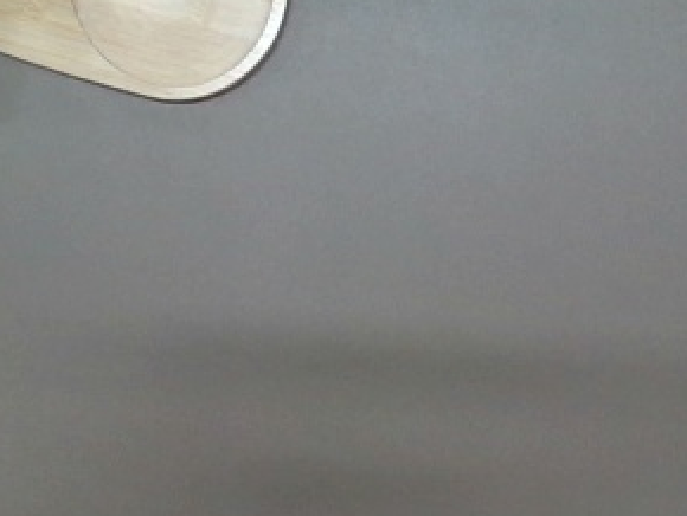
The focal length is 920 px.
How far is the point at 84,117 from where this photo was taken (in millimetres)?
578

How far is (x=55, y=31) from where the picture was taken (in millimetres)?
564

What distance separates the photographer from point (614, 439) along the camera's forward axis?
23.13 inches

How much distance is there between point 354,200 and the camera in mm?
577

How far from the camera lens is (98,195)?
58.3 centimetres

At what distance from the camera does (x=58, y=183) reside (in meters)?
0.583

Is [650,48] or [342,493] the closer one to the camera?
[650,48]

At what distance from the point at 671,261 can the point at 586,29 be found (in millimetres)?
153

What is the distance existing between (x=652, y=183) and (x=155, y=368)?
336 millimetres

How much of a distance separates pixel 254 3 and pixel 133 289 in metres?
0.190

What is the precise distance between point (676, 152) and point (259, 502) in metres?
0.349

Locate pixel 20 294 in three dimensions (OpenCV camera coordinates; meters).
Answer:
(-0.205, 0.024, 0.592)

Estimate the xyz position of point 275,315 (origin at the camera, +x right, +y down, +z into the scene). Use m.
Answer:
(-0.043, 0.038, 0.587)

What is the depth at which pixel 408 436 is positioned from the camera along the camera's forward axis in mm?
593

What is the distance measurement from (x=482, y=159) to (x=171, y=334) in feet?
0.738

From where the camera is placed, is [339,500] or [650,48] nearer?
[650,48]

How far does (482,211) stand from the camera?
57.5 centimetres

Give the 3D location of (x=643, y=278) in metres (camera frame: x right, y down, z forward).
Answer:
(0.190, 0.013, 0.576)

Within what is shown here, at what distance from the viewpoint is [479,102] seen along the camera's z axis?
568 mm

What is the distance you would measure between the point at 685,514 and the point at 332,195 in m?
0.315
